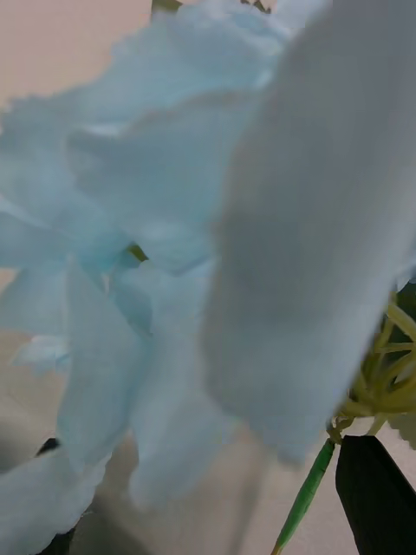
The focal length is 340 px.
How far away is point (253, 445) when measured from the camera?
0.397 feet

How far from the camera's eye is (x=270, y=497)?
0.122 meters

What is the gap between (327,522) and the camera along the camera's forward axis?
0.407 ft

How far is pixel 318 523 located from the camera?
0.407ft

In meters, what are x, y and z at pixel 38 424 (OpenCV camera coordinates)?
(-0.057, 0.051, 0.118)

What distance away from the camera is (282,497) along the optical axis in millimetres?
123

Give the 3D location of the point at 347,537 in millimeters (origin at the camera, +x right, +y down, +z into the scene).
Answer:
(53, 96, 125)

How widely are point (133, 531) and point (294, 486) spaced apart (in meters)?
0.062

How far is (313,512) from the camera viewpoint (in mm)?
124

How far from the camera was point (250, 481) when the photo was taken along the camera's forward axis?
121 mm

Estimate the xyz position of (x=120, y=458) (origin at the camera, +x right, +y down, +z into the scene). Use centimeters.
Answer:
(-3.0, 6.4, 12.1)

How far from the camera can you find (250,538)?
0.124 metres

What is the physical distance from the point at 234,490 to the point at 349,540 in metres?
0.048

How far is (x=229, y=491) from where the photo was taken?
0.122 metres
